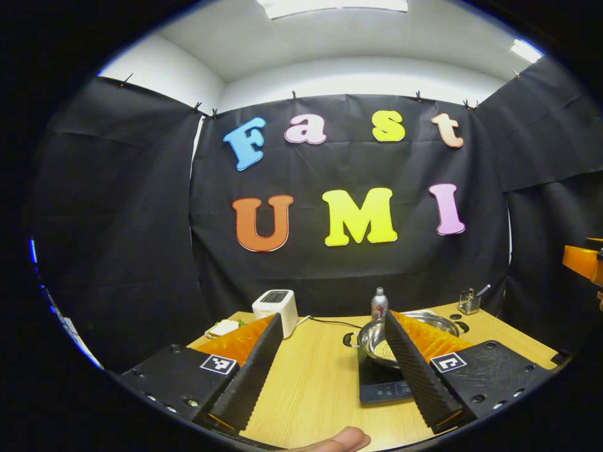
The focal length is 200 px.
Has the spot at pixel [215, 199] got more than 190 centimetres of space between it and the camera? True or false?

false

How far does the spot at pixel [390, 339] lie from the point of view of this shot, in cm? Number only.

11.1

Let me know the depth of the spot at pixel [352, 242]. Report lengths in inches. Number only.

35.0

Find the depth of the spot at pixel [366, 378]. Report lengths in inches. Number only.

12.3

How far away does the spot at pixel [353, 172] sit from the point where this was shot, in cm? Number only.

92.2

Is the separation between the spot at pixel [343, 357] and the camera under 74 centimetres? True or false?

true

